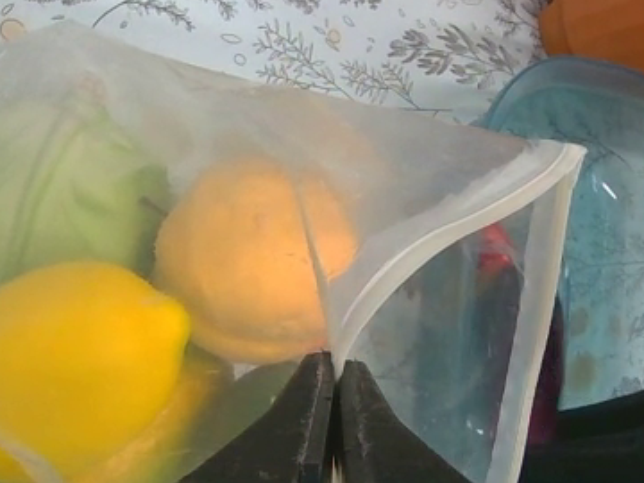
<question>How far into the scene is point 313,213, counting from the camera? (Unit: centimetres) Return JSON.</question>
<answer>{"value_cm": 25.7}</answer>
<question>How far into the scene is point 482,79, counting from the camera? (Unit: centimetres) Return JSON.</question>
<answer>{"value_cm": 46.7}</answer>
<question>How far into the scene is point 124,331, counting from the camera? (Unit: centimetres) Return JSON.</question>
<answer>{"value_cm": 21.6}</answer>
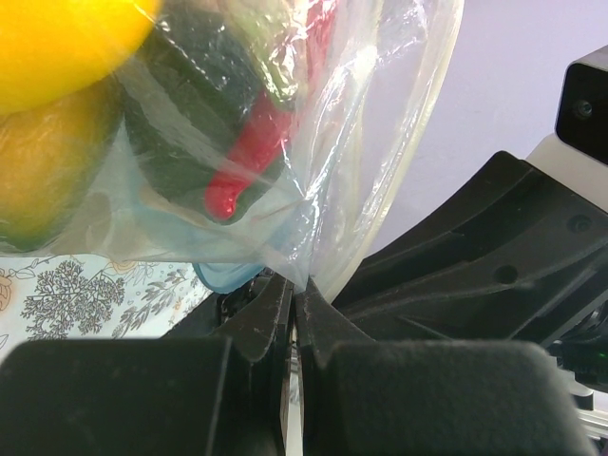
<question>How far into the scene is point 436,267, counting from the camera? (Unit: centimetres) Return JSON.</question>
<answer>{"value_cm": 17.3}</answer>
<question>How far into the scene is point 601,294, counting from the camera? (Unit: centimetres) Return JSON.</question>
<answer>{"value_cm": 14.6}</answer>
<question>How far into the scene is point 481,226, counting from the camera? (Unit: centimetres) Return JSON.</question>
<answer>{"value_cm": 16.8}</answer>
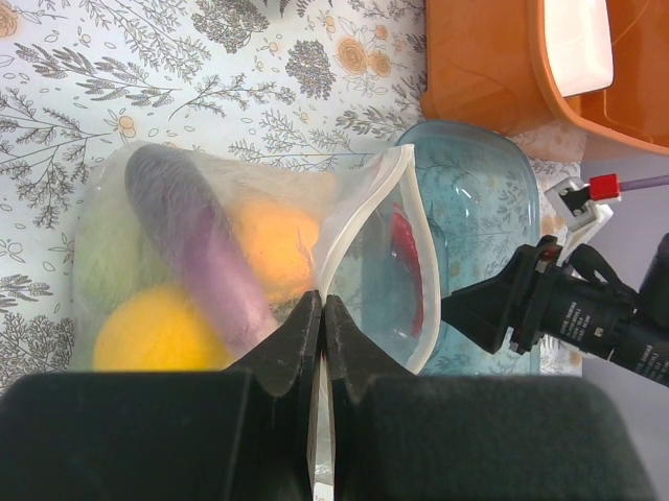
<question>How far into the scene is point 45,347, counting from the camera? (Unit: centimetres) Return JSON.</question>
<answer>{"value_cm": 30.0}</answer>
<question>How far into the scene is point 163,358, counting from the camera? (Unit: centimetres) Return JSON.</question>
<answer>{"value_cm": 21.6}</answer>
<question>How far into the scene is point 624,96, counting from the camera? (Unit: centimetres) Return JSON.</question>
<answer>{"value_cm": 61.7}</answer>
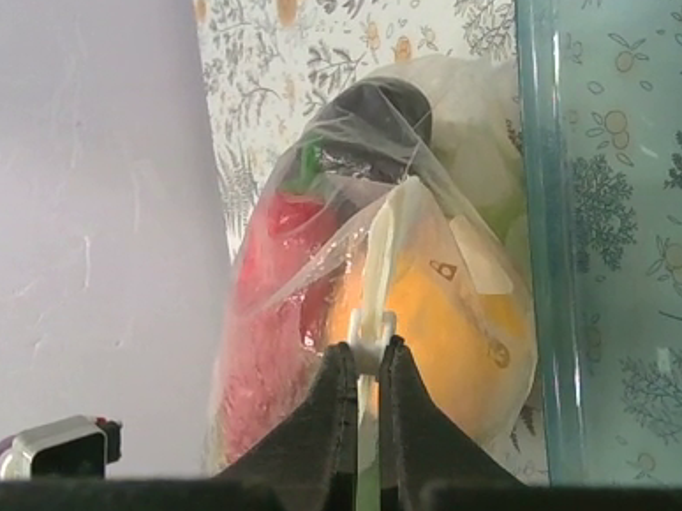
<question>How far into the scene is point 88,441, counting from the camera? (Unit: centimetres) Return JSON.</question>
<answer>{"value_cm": 38.4}</answer>
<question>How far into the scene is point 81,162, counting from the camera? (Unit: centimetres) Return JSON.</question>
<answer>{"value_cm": 75.0}</answer>
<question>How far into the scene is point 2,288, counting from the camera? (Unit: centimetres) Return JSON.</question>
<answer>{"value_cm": 72.2}</answer>
